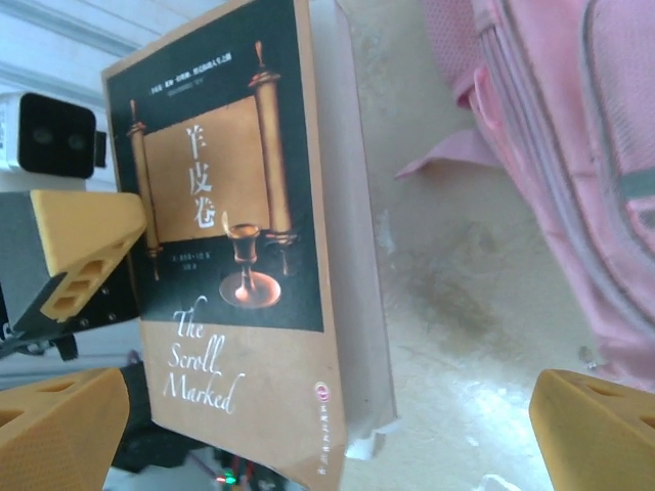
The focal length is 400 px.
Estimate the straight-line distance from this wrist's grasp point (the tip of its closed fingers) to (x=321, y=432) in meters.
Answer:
0.080

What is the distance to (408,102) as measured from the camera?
31.2cm

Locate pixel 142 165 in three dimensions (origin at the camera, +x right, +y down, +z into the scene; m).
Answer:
(-0.097, -0.042, 0.214)

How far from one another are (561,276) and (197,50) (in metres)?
0.215

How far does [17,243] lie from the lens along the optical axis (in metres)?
0.158

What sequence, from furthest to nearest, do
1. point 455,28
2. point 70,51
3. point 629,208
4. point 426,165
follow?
point 70,51, point 426,165, point 455,28, point 629,208

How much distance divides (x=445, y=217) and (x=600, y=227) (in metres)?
0.121

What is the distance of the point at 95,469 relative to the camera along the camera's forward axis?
84mm

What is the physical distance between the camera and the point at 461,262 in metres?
0.261

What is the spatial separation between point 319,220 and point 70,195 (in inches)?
3.96

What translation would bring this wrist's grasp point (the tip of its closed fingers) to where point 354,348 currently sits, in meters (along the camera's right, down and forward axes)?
(0.011, 0.009, 0.070)

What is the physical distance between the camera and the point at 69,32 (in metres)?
0.460

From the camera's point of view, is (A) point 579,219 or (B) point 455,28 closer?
(A) point 579,219

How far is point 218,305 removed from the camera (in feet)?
0.638

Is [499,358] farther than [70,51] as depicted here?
No

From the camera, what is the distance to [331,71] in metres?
0.166

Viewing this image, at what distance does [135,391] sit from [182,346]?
0.621 ft

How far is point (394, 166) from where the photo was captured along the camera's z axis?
1.036 feet

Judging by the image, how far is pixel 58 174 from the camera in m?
0.217

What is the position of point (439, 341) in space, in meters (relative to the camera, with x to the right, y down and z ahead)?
(0.076, 0.065, 0.267)

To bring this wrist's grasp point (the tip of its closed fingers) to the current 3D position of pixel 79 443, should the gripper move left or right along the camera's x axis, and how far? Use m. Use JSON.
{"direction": "left", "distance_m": 0.049}

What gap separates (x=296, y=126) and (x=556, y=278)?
159mm

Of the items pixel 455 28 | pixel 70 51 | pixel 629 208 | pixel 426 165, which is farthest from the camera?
pixel 70 51

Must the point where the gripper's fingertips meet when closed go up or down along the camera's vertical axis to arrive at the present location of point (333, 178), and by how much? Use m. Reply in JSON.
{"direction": "up", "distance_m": 0.060}

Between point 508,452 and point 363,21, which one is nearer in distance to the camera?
point 508,452

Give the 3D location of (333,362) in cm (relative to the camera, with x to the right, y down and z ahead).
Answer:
(0.3, 4.7, 15.7)

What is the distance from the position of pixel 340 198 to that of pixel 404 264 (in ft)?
0.479
